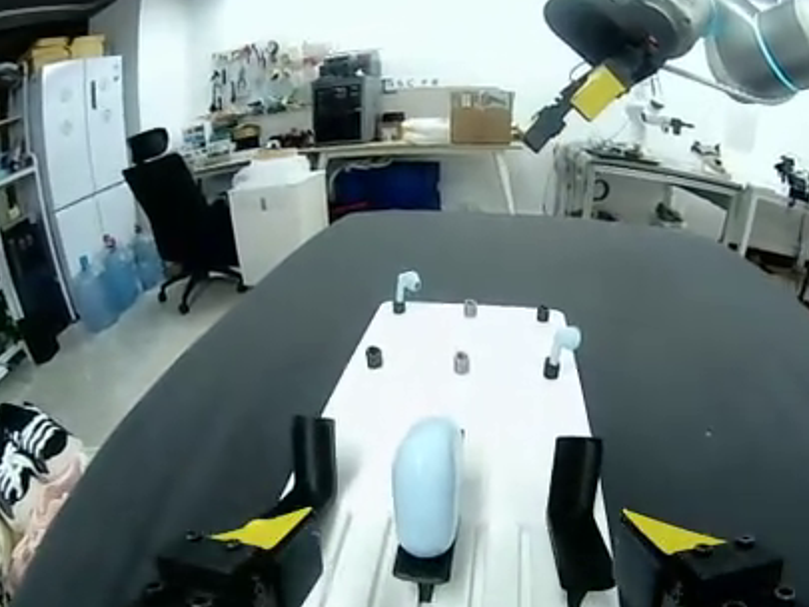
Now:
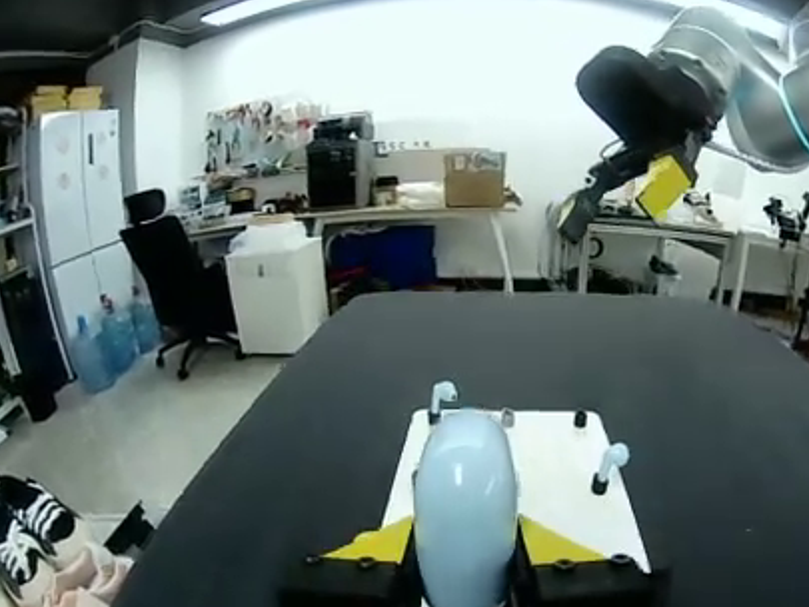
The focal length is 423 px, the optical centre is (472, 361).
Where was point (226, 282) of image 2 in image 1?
[229, 216]
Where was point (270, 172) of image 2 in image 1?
[276, 109]
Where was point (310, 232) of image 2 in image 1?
[314, 166]
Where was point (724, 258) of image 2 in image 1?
[730, 210]
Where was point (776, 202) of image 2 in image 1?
[787, 161]
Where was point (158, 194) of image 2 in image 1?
[162, 133]
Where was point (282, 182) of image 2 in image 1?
[287, 119]
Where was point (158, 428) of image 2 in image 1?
[158, 361]
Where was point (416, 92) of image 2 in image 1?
[425, 31]
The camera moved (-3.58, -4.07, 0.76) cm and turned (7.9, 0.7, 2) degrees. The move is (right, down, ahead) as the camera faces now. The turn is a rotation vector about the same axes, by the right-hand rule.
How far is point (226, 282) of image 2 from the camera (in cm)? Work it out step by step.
Same point in image 1: (229, 216)
Lens distortion: too large to triangulate
Depth ≈ 211.8 cm
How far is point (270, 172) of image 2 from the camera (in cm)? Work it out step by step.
Same point in image 1: (276, 109)
Lens distortion: too large to triangulate
Depth ≈ 280.2 cm
